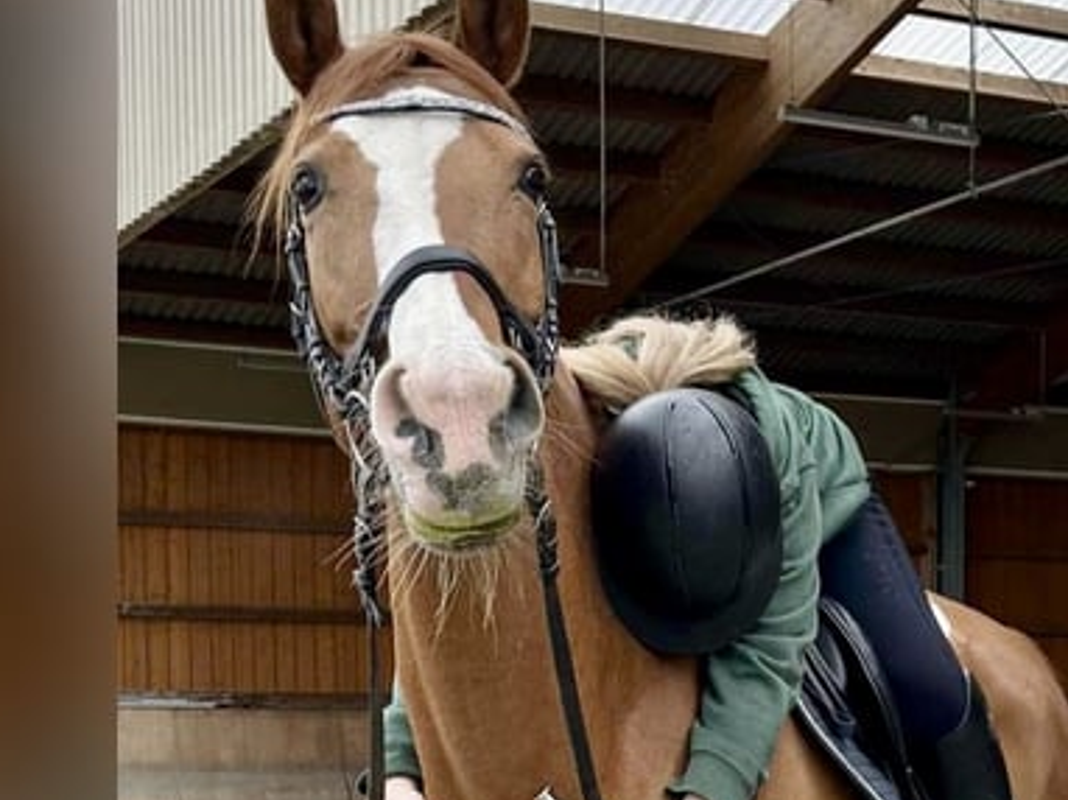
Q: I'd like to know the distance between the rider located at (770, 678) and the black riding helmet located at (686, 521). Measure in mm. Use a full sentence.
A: The distance from the rider located at (770, 678) to the black riding helmet located at (686, 521) is 185 millimeters.
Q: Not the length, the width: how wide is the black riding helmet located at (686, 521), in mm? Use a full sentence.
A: The width of the black riding helmet located at (686, 521) is 189 millimeters.
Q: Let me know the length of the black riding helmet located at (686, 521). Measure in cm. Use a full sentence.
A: The real-world length of the black riding helmet located at (686, 521) comes to approximately 27.1 centimeters.
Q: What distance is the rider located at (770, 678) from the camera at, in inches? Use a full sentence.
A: The rider located at (770, 678) is at a depth of 92.2 inches.
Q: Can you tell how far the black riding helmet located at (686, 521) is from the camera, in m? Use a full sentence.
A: The distance between the lens and the black riding helmet located at (686, 521) is 2.302 meters.
